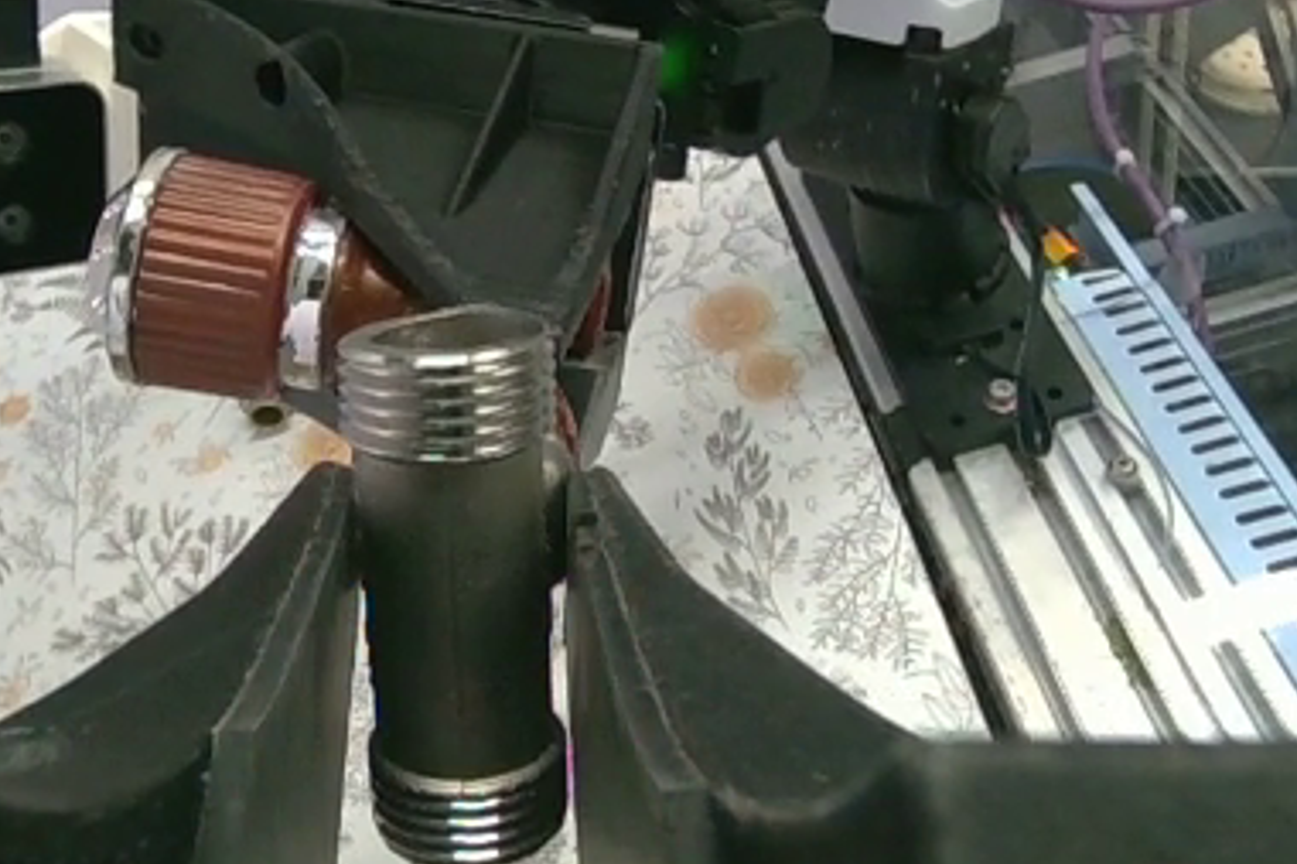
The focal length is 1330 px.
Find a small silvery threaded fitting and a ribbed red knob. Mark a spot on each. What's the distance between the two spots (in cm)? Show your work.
Small silvery threaded fitting: pixel (442, 391), depth ≈ 12.0 cm
Ribbed red knob: pixel (223, 223), depth ≈ 20.0 cm
Gap in the image plane ≈ 4.2 cm
Depth gap = 20.0 − 12.0 = 8.0 cm
Straight-line distance = √(gap in the image plane² + depth gap²) = √(4.2² + 8.0²) = 9.0 cm
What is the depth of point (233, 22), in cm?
22.4
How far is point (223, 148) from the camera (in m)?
0.24
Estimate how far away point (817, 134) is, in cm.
52.3
